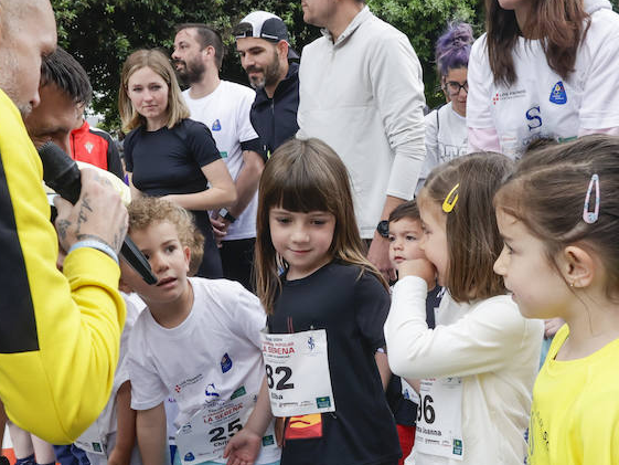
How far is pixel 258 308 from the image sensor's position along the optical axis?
8.38 feet

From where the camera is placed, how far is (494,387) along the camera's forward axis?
5.87 feet

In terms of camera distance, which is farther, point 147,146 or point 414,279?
point 147,146

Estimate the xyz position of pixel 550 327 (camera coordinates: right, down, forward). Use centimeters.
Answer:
(63, 25, 185)

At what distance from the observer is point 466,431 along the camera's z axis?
1.78m

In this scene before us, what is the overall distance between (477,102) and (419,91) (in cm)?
57

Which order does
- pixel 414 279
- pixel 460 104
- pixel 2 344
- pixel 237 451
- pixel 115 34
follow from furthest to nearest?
pixel 115 34 > pixel 460 104 > pixel 237 451 > pixel 414 279 > pixel 2 344

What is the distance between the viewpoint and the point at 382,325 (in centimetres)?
213

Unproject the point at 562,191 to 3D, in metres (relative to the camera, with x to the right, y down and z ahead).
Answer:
(0.49, -0.08, 1.38)

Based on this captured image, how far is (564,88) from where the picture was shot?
2.51m

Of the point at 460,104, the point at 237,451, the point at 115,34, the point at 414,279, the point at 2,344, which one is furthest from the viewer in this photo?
the point at 115,34

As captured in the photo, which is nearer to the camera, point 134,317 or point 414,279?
point 414,279

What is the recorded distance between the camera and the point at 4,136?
1207mm

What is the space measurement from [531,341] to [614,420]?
1.88ft

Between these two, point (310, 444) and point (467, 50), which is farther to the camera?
point (467, 50)

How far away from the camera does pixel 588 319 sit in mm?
1375

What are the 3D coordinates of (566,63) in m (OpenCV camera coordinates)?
(0.88, -0.57, 2.48)

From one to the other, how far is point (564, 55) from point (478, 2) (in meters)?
10.2

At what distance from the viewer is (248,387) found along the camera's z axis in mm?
2558

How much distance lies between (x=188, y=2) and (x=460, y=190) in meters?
8.90

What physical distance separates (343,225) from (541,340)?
72 centimetres

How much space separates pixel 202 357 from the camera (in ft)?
8.08

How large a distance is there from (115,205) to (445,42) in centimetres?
332
